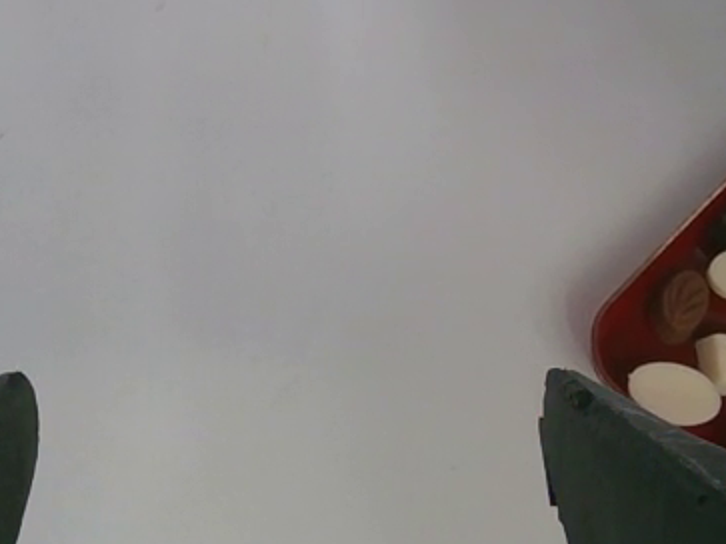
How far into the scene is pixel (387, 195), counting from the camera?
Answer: Roughly 17.1 inches.
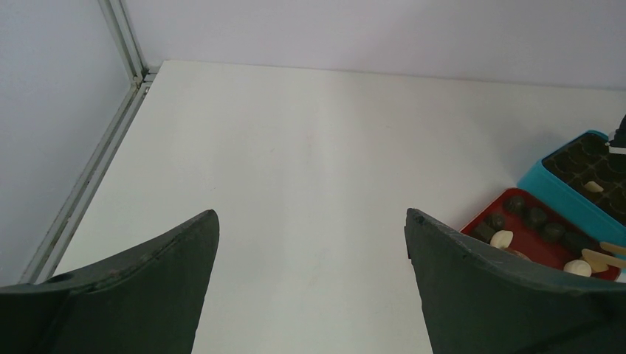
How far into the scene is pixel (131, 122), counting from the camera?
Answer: Roughly 22.6 inches.
